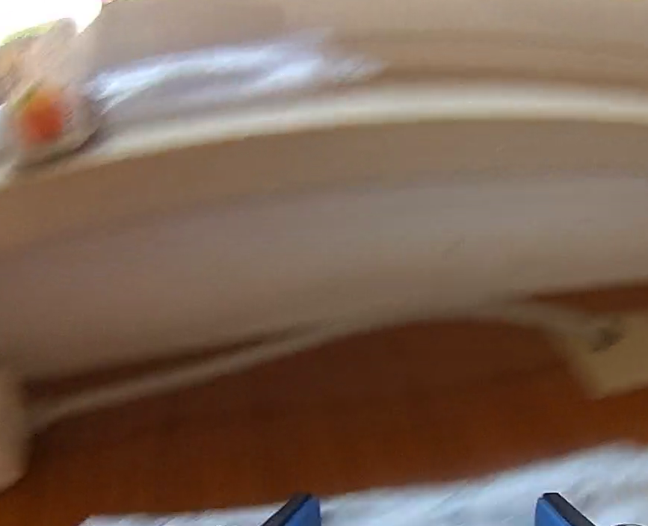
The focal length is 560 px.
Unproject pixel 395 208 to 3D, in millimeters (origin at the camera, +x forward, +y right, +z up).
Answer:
(268, 34, 27)

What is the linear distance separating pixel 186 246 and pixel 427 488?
0.498 feet

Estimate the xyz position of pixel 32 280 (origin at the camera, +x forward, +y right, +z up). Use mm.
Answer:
(241, -139, -2)

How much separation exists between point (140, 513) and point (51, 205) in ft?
0.406

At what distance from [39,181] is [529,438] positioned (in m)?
0.222

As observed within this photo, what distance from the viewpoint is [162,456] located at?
218 millimetres

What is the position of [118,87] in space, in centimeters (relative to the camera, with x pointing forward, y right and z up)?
(24.8, -10.0, 8.6)

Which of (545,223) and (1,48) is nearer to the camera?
(1,48)

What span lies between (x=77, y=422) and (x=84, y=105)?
14.1 centimetres

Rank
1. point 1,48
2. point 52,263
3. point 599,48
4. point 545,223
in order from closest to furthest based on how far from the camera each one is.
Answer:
point 1,48 → point 52,263 → point 545,223 → point 599,48

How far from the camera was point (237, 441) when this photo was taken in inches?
8.73

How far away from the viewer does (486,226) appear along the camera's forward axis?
28.0cm

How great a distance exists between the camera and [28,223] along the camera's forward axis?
0.676 ft

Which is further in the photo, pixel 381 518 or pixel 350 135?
pixel 350 135

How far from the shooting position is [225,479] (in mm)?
204

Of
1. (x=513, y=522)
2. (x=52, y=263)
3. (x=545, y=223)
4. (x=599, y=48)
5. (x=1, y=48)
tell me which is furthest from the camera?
(x=599, y=48)

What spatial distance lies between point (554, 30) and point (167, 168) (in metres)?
0.270

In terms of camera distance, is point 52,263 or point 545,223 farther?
point 545,223

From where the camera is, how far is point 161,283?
0.859 feet

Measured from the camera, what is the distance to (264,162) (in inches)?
8.38

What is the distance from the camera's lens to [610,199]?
281 millimetres

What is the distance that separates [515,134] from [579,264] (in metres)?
0.118

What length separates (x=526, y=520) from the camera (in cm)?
15.4
